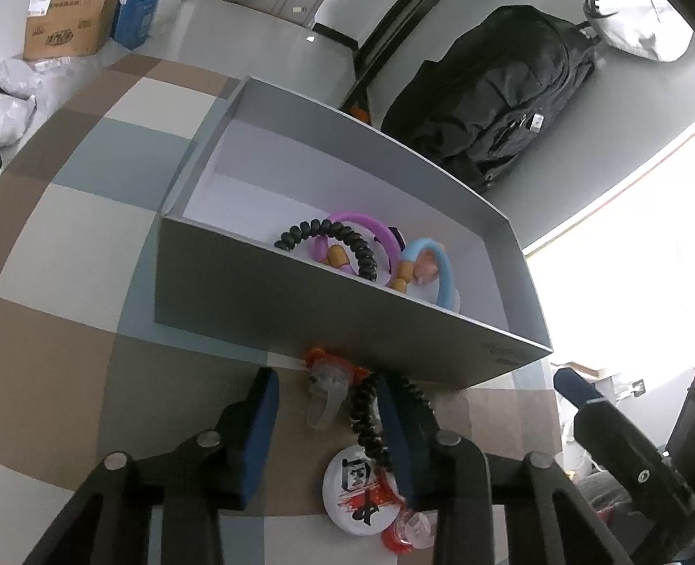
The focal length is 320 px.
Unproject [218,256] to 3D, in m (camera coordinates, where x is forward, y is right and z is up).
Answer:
(0.076, -0.033, 0.007)

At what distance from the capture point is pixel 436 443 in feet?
0.24

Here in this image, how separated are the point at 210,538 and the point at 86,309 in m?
0.10

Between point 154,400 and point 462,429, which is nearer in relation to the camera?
point 154,400

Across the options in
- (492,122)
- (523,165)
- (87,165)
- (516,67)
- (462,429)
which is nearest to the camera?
(87,165)

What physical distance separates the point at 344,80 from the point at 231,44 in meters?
0.63

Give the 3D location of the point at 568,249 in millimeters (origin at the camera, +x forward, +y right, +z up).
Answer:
(427, 360, 58)

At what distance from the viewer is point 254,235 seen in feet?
0.50

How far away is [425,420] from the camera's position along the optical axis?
8.6 centimetres

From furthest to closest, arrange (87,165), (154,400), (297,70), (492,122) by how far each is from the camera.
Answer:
1. (297,70)
2. (492,122)
3. (87,165)
4. (154,400)

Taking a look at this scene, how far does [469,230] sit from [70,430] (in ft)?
0.78

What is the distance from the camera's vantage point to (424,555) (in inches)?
4.41

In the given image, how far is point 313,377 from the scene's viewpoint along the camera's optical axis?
12.3 centimetres

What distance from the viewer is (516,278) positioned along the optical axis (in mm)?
176

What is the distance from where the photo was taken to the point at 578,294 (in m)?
0.54

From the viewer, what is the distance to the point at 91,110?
128mm

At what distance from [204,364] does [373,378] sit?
0.236ft

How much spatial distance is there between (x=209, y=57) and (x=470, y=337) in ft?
4.66

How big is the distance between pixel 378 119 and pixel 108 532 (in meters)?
1.24

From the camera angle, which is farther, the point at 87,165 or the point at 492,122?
the point at 492,122

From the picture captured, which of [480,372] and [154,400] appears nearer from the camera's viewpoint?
[154,400]

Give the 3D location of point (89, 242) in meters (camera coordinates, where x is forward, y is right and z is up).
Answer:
(0.103, -0.110, 0.019)

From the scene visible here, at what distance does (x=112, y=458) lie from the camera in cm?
5.5
